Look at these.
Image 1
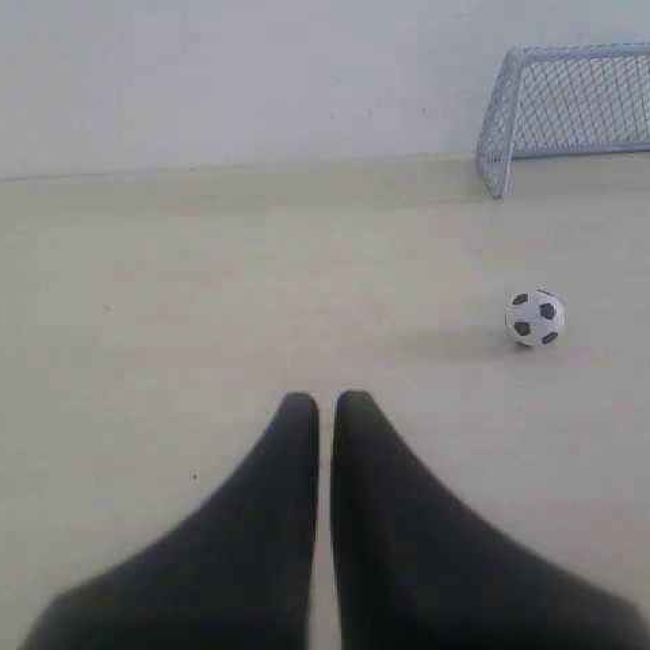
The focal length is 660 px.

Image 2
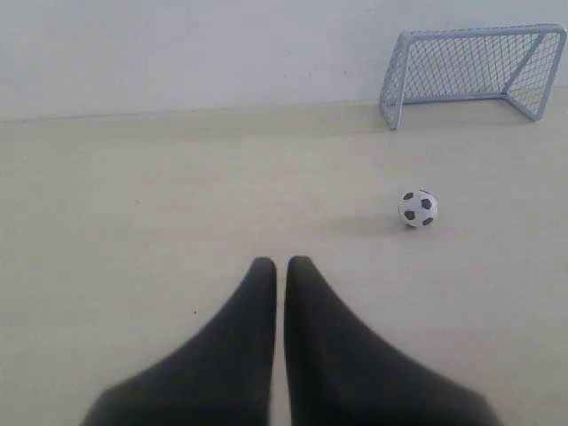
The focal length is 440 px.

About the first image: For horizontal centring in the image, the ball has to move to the left.
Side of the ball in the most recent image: right.
